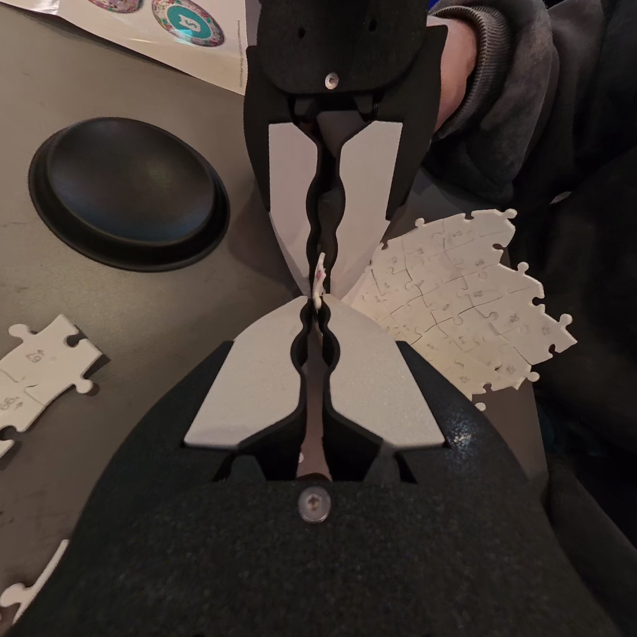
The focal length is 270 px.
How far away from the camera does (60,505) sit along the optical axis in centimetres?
10.8

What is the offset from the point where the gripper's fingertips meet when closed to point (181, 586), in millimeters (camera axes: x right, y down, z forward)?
(-19, 50, -103)

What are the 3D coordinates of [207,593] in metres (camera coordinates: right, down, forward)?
(-0.016, 0.040, 0.039)

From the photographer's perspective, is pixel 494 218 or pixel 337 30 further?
pixel 494 218

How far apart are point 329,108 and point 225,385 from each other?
138 mm

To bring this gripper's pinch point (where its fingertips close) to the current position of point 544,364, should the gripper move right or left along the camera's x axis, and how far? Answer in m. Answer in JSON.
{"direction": "right", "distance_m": 0.279}

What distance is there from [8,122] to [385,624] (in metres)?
0.230

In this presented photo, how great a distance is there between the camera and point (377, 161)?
12.3 centimetres

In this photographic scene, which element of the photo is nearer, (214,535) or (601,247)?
(214,535)

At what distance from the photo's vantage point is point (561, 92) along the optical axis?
10.35 inches

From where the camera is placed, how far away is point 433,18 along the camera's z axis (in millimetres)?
169

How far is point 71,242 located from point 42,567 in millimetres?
135

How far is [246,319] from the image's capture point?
160 mm

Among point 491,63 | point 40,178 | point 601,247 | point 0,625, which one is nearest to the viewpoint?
point 0,625

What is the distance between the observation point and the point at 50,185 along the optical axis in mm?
122

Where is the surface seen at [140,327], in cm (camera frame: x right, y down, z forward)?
(-9.0, 0.5, 13.5)

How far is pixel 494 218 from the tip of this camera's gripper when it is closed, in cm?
11.2

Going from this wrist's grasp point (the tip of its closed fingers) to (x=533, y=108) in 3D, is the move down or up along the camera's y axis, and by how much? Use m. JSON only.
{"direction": "up", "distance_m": 0.162}

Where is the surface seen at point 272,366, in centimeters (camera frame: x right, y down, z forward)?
(-1.4, 1.5, 8.4)

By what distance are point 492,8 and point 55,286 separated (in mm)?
324

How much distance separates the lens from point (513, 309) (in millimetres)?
162

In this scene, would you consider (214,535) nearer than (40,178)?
Yes

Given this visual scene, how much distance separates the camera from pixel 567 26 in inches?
10.00

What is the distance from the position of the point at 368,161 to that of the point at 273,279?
8.7 cm

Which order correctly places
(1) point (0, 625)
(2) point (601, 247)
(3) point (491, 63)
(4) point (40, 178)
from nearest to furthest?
(1) point (0, 625)
(4) point (40, 178)
(3) point (491, 63)
(2) point (601, 247)

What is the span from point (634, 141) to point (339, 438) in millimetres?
410

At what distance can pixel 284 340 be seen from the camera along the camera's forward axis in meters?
0.095
